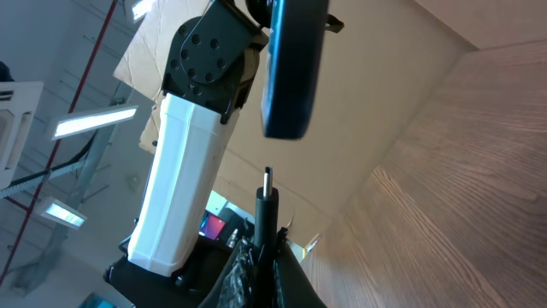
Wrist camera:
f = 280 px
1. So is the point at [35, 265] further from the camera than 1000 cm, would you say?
Nope
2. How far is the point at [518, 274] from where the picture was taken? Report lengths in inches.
Approximately 12.7 in
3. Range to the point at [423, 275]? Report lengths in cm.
Approximately 43.8 cm
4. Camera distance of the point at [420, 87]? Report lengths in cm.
Approximately 76.5 cm
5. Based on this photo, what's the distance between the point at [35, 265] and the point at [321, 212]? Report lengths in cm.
Approximately 541.7 cm
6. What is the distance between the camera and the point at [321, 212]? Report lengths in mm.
Approximately 868 mm
